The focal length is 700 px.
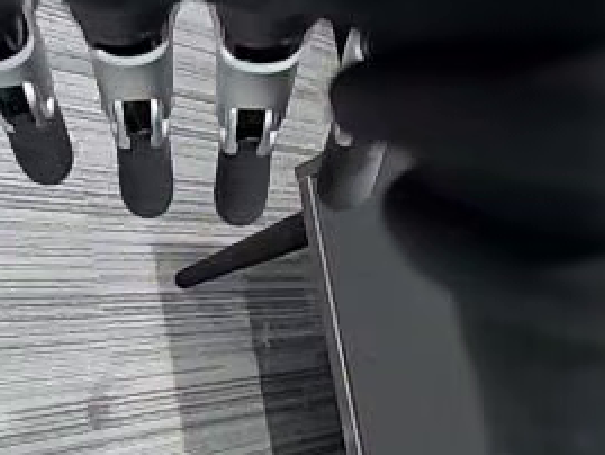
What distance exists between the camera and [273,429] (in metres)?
0.864

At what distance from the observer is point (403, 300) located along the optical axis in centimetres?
60.6

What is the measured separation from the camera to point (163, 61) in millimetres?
148

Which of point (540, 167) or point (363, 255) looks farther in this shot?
point (363, 255)

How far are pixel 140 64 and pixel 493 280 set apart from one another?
0.320 ft

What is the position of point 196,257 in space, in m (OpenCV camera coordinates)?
(-0.129, 0.038, 0.852)

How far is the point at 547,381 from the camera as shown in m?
0.070

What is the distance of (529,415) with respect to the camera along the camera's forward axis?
74 millimetres

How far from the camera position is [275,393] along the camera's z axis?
88.4cm

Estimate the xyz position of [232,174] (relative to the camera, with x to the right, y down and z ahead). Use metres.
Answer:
(-0.018, -0.013, 0.177)

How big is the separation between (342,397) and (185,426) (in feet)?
0.722

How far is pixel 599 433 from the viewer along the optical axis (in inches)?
2.73

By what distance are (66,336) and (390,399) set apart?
0.325 metres

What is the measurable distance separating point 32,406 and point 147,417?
0.135 m

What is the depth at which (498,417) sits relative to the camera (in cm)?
8.0

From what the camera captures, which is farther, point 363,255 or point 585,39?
point 363,255

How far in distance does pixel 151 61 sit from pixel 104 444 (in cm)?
61.8

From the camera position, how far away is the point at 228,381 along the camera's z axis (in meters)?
0.830

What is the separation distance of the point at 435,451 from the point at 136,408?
1.047ft

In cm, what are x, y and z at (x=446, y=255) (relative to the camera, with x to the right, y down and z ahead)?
(1.4, 0.3, 7.3)
